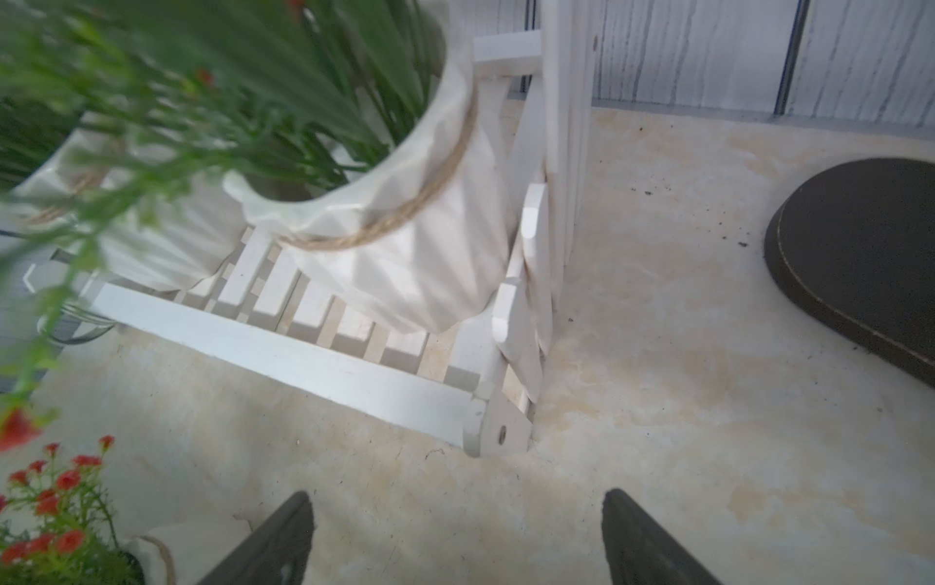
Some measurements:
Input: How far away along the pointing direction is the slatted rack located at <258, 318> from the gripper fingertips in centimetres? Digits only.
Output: 8.9
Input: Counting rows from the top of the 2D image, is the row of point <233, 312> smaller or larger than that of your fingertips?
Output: smaller
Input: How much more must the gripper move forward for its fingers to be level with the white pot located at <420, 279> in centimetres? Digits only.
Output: 3.2
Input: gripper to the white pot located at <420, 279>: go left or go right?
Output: left
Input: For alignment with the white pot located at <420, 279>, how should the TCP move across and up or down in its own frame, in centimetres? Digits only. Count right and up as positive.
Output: (-1.3, 5.0)
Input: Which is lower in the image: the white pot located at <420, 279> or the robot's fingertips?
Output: the robot's fingertips
